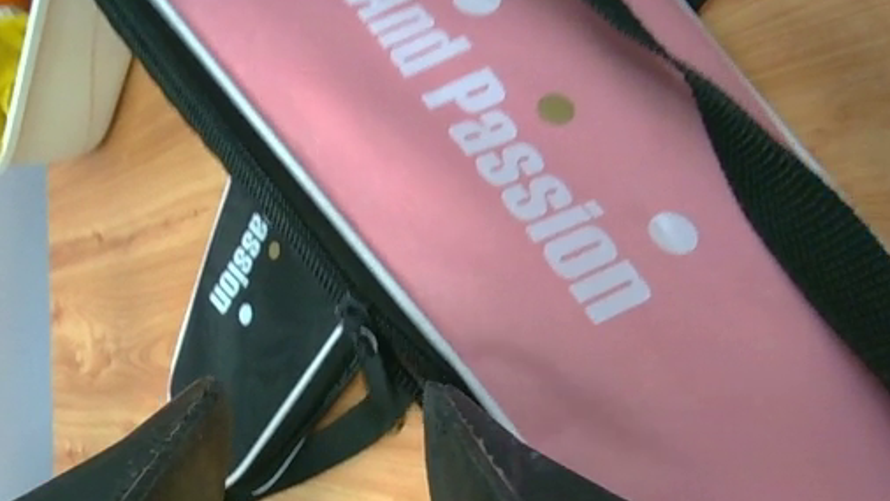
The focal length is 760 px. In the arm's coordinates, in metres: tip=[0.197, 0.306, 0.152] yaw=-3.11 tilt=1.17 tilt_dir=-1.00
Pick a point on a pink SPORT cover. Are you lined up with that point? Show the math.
Pink SPORT cover: pixel (486, 134)
Where the gripper would land if lowered straight down: (669, 371)
Gap right in the image ≈ 0.008 m (measured parallel to the ground, though from here the point appears left of the landing spot)
Gap up in the image ≈ 0.059 m
Image right, in the arm's axes = (cos(yaw), sin(yaw)) = (cos(-3.11), sin(-3.11)) = (-1.000, -0.032)
Image up, in the arm's axes = (-sin(yaw), cos(yaw)) = (0.032, -1.000)
Move = gap right · image right + gap up · image up = 0.008 · (-1.000, -0.032) + 0.059 · (0.032, -1.000) = (-0.006, -0.059) m
Goal = tip + move = (0.197, 0.306) + (-0.006, -0.059) = (0.191, 0.247) m
Length of the move = √((-0.006)² + (-0.059)²) = 0.059 m
Lined up (within 0.02 m)? 0.059 ≥ 0.02, so no
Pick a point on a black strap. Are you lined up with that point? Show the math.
Black strap: pixel (839, 266)
Where the gripper would land if lowered straight down: (669, 371)
Gap right in the image ≈ 0.063 m
Gap up in the image ≈ 0.027 m
Image right, in the arm's axes = (cos(yaw), sin(yaw)) = (cos(-3.11), sin(-3.11)) = (-1.000, -0.032)
Image up, in the arm's axes = (-sin(yaw), cos(yaw)) = (0.032, -1.000)
Move = gap right · image right + gap up · image up = 0.063 · (-1.000, -0.032) + 0.027 · (0.032, -1.000) = (-0.062, -0.029) m
Goal = tip + move = (0.197, 0.306) + (-0.062, -0.029) = (0.135, 0.277) m
Length of the move = √((-0.062)² + (-0.029)²) = 0.068 m
Lined up (within 0.02 m)? 0.068 ≥ 0.02, so no
